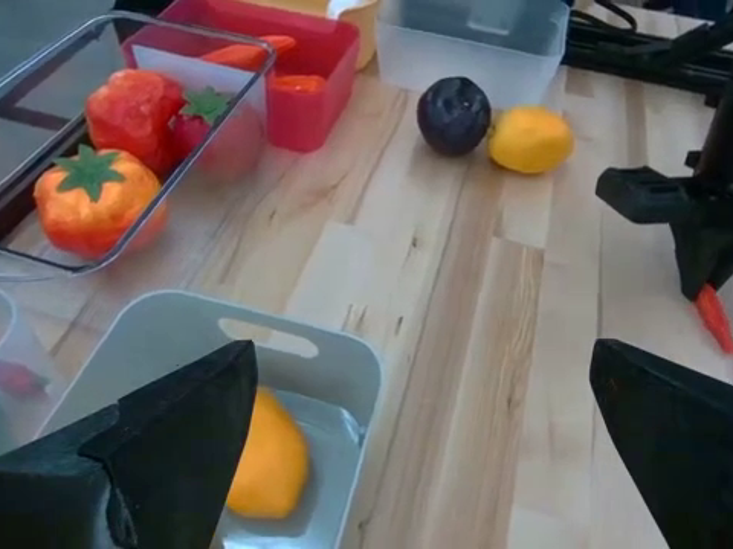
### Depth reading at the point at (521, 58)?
46.5 cm

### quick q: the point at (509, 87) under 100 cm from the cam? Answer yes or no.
Yes

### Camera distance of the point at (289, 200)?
42.0 cm

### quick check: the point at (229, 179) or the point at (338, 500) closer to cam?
The point at (338, 500)

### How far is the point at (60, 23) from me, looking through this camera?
219.3 cm

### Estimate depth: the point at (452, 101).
42.8 cm

